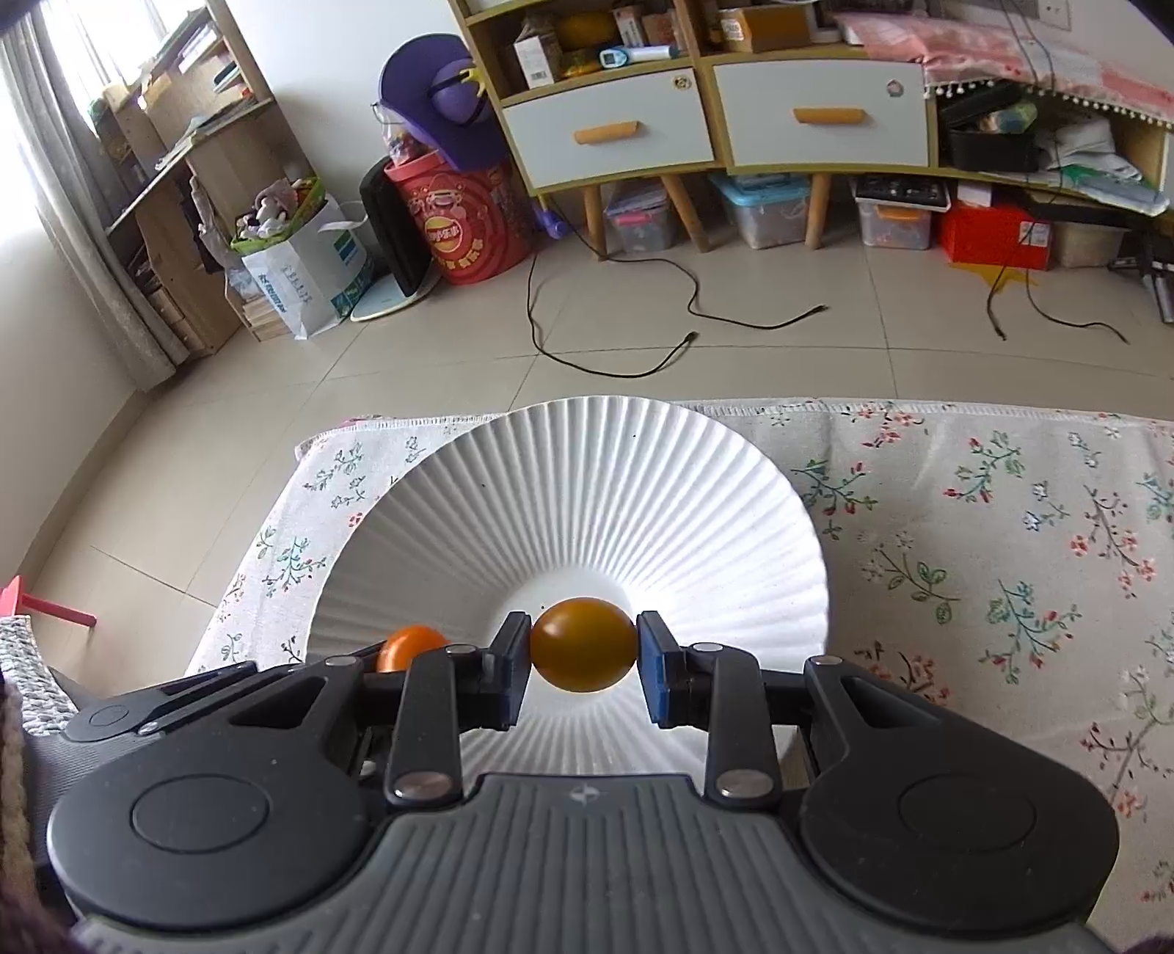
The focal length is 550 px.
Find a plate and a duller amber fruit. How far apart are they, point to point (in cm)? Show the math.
Plate: pixel (587, 470), depth ≈ 24.2 cm
Duller amber fruit: pixel (583, 654), depth ≈ 12.6 cm
Gap across the image ≈ 4.9 cm
Depth gap = 24.2 - 12.6 = 11.6 cm
Distance = √(gap across the image² + depth gap²) = √(4.9² + 11.6²) = 12.6 cm
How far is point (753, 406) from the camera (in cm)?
26.4
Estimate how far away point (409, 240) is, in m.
1.129
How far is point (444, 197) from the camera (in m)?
1.016
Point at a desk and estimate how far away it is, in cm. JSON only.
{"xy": [1027, 530], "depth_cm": 17.9}
